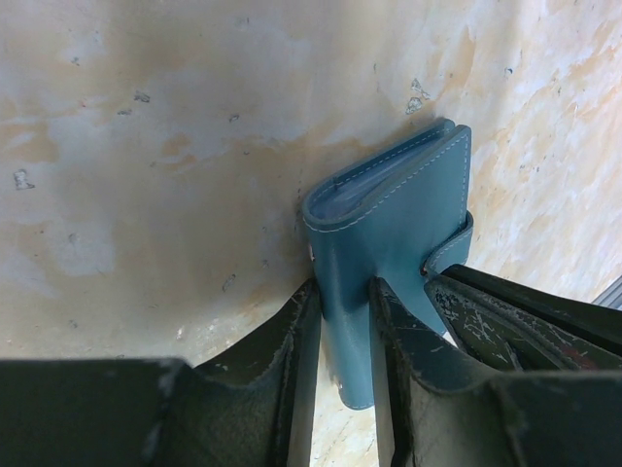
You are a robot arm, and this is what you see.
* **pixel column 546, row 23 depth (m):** 0.171
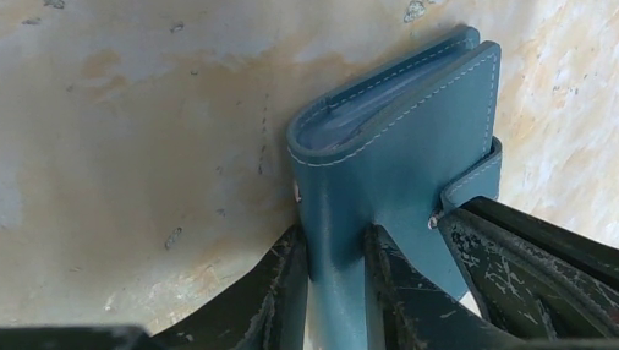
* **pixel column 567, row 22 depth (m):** 0.195
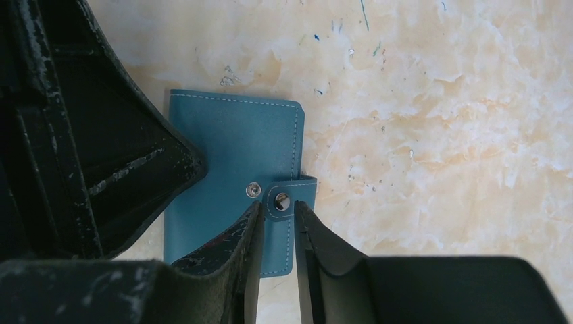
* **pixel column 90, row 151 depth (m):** 0.090
